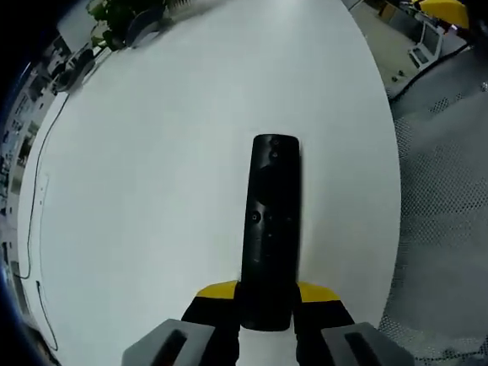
Q1. Any idea how wide the long black remote control is (inches)? Tell me briefly.
A1. My estimate is 1.4 inches.

Q2. I want to know how far the long black remote control is from the camera. Answer in inches. Tell me briefly.
A2. Roughly 4.0 inches.

